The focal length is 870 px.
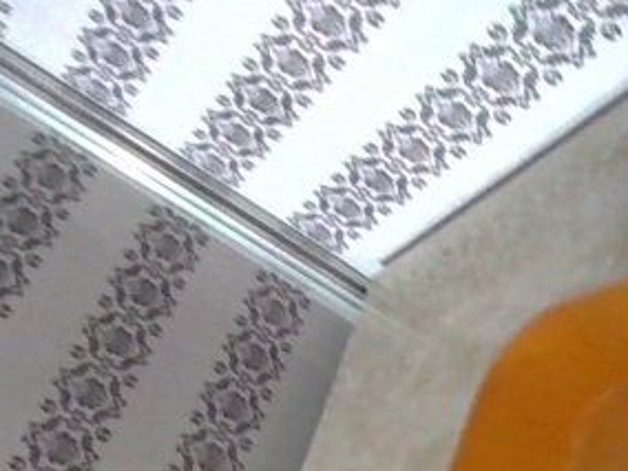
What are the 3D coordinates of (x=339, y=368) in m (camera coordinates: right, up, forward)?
(0.028, -0.146, 0.945)

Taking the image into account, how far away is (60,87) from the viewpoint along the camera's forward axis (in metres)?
0.884

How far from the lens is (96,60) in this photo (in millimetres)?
849

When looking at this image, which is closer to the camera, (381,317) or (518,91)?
(518,91)

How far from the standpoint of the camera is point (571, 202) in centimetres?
64.0

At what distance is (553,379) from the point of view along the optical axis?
462 mm

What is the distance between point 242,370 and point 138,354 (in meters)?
0.110

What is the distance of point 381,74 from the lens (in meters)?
0.746

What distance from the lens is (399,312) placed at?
809 millimetres

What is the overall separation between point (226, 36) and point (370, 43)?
0.426 feet

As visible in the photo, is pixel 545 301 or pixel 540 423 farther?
pixel 545 301

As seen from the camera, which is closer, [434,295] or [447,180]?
[434,295]

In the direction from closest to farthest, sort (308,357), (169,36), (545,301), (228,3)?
1. (545,301)
2. (228,3)
3. (169,36)
4. (308,357)

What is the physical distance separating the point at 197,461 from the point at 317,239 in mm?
272

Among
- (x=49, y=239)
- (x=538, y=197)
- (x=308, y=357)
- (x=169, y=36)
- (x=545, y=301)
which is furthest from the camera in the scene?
(x=308, y=357)

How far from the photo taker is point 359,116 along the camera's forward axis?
792 millimetres

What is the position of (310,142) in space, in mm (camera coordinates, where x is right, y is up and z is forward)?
(-3, 85, 838)

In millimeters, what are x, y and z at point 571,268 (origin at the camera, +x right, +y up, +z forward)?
(173, -23, 587)

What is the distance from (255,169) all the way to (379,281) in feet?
0.561

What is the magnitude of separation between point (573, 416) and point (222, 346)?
0.483m

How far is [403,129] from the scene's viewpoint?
2.574 feet

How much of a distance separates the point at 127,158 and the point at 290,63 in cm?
22.1

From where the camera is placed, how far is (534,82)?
0.699 m
